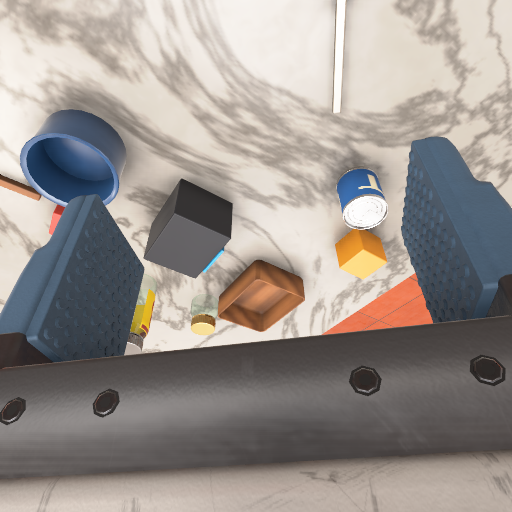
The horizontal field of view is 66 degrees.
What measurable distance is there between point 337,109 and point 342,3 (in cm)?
10.4

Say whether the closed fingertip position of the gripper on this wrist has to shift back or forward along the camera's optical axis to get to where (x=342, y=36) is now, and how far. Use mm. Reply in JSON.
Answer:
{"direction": "forward", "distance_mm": 253}

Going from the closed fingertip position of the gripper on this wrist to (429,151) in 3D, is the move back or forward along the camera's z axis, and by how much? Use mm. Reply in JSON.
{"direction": "back", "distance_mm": 26}

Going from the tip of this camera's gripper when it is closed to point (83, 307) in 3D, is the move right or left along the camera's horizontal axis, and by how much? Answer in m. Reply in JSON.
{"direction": "left", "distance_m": 0.048}

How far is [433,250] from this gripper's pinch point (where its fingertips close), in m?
0.055

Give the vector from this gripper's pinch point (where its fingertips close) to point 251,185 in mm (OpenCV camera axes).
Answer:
(-6, -80, 395)

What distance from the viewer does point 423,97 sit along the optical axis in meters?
0.437

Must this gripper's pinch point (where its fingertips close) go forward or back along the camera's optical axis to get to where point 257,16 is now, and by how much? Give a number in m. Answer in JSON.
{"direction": "forward", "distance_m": 0.245}

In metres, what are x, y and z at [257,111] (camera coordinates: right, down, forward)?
(0.002, -0.165, 0.447)

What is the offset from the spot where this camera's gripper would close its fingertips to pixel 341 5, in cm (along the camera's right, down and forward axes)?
(7.9, -21.8, 23.3)

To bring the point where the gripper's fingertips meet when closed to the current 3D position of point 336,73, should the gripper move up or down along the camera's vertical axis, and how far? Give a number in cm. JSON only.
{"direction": "up", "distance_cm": 17.7}

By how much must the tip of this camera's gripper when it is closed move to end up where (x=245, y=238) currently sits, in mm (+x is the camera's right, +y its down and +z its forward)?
(-17, -13, 471)

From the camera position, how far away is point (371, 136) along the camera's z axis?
0.472m

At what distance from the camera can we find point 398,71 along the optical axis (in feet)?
1.362

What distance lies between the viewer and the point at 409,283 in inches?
81.92

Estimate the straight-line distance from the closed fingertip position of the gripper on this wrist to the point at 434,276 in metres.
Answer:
0.057

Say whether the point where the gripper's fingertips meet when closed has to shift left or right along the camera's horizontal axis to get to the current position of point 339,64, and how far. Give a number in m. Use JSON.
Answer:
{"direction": "right", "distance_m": 0.085}

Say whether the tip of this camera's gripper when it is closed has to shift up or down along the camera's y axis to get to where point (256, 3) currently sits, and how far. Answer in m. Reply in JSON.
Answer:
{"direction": "up", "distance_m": 0.222}
